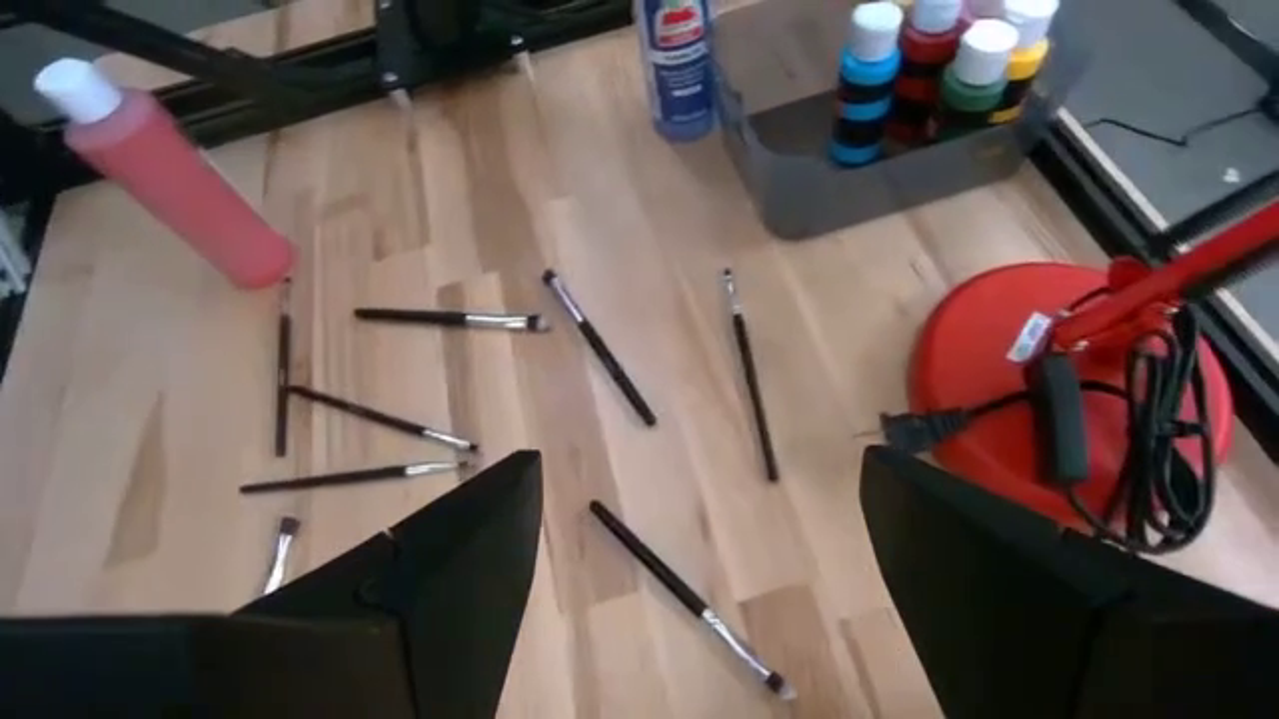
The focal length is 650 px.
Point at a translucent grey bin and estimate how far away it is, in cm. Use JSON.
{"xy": [780, 36], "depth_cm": 49.5}
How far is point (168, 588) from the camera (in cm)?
36.4
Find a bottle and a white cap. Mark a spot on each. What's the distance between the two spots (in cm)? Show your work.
Bottle: at (122, 136), depth ~ 35.1 cm
White cap: at (72, 82), depth ~ 33.7 cm
Difference in the image plane ~ 2.8 cm
Depth difference = 35.1 - 33.7 = 1.4 cm
Straight-line distance = sqrt(difference in the image plane**2 + depth difference**2) = sqrt(2.8**2 + 1.4**2) = 3.1 cm
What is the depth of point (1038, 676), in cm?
6.6
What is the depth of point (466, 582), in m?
0.071
